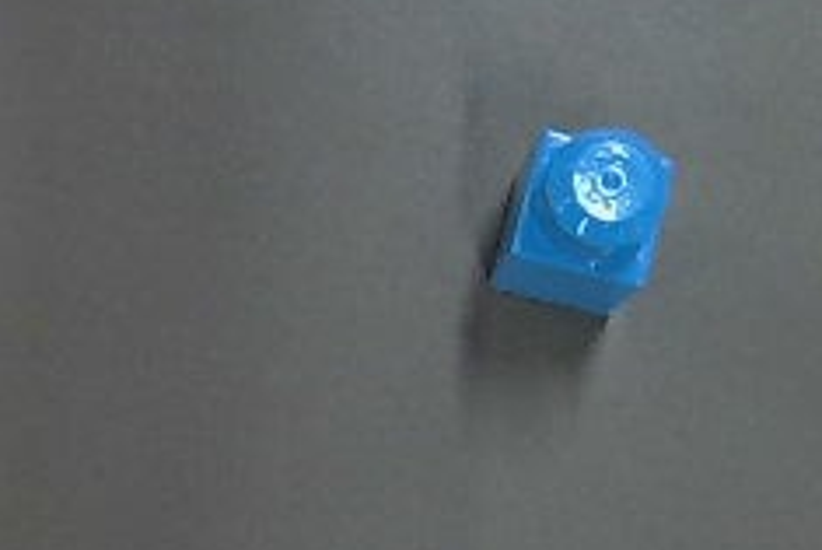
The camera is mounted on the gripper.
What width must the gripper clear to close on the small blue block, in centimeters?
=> approx. 3.3 centimeters
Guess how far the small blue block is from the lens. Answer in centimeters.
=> approx. 35.3 centimeters
